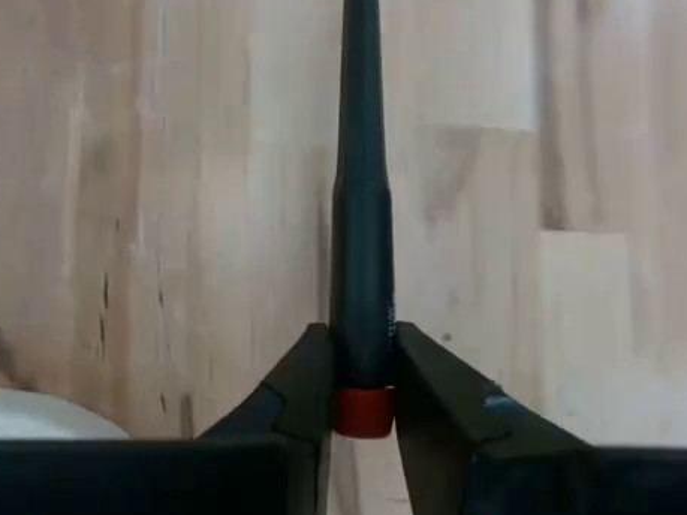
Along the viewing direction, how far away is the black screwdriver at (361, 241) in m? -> 0.102 meters.
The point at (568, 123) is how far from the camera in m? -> 0.159 meters.
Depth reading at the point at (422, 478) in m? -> 0.079 meters.
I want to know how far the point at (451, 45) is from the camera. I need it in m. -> 0.151 meters.
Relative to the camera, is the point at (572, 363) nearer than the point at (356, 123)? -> No.
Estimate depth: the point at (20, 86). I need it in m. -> 0.118 meters.
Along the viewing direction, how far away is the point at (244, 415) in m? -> 0.064 meters.
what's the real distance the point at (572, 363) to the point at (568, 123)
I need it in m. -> 0.076 meters.
